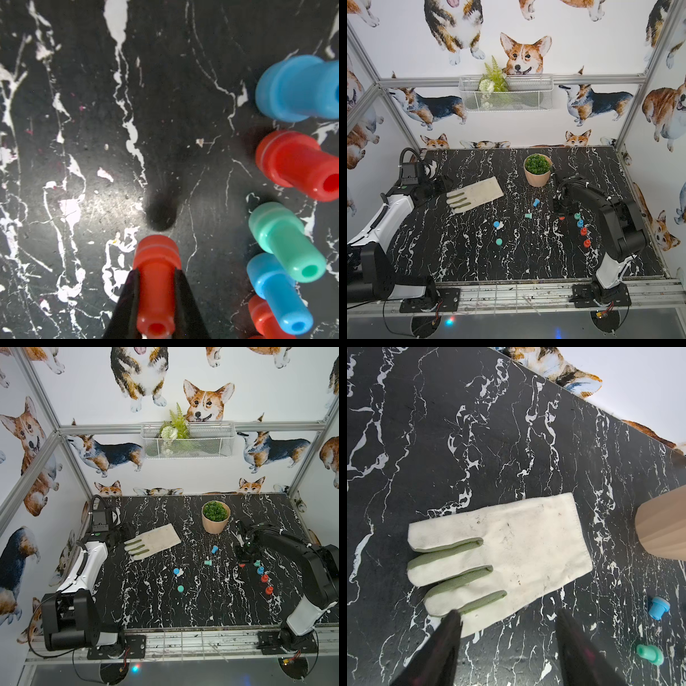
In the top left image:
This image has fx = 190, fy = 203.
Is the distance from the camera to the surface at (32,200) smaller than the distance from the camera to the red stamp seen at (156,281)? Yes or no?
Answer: no
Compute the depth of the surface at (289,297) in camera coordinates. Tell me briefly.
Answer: That's 11.3 centimetres.
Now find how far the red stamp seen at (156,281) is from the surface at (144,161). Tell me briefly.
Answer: It comes to 5.9 centimetres.
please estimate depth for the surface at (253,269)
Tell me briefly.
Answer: Estimated at 13.3 centimetres.
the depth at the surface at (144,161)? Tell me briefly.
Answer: 11.2 centimetres, roughly.
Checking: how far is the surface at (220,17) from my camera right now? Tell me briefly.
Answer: Close to 9.0 centimetres.
